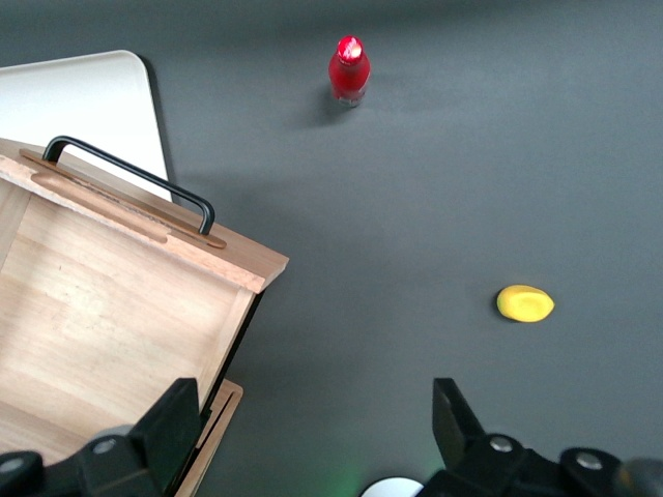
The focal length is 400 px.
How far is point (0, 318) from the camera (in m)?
0.448
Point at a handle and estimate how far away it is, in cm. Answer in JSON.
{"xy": [54, 149], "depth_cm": 36.8}
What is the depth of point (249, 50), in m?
0.595
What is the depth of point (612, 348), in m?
0.660
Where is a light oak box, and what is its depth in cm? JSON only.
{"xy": [122, 302], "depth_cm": 44.4}
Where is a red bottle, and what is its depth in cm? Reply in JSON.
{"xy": [348, 64], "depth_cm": 43.6}
